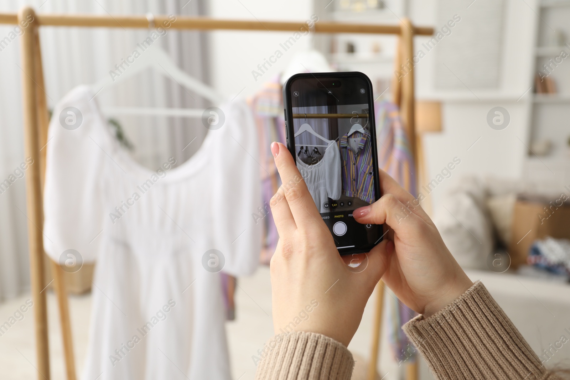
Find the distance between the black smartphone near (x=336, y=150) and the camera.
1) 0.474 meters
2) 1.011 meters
1
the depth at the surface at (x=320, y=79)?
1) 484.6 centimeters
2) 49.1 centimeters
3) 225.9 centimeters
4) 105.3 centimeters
2
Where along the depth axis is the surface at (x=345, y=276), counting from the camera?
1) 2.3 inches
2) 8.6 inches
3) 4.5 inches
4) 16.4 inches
4
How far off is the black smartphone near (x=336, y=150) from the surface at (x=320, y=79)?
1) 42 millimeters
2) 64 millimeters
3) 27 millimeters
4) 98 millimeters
2
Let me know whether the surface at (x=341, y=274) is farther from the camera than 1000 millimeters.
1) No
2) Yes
1
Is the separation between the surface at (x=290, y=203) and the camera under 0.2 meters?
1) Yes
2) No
2
